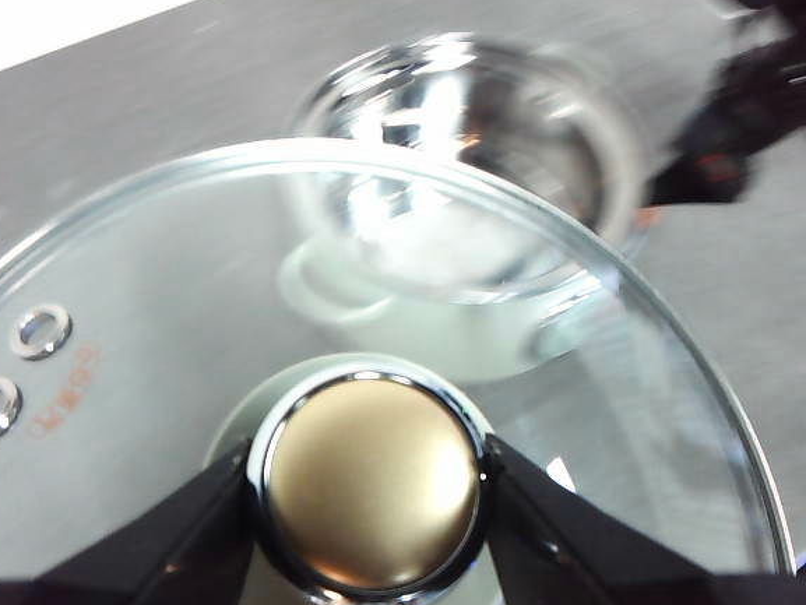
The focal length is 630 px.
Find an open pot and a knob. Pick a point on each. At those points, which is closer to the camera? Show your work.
Open pot: pixel (527, 126), depth ≈ 50.5 cm
Knob: pixel (370, 482), depth ≈ 10.6 cm
Depths: 10.6 < 50.5
Closer to the camera: knob
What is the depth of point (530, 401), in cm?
47.5
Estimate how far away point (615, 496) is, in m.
0.439
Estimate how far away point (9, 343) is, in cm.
26.4
